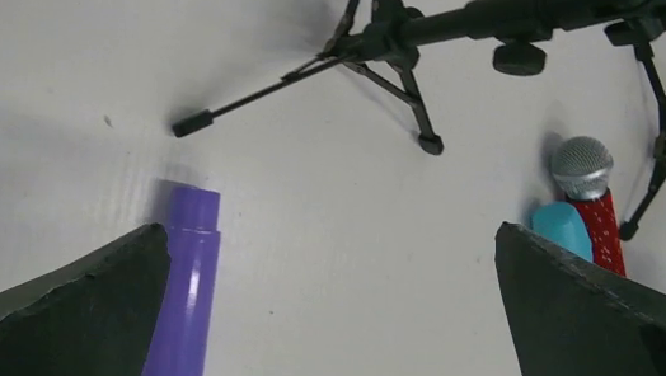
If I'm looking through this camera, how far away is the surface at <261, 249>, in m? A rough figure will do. 0.33 m
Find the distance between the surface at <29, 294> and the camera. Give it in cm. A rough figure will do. 10 cm
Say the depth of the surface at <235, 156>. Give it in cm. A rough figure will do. 32 cm
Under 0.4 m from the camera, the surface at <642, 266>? No
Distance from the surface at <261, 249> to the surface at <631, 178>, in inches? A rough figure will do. 18 in
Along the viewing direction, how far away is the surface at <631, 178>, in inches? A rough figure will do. 23 in
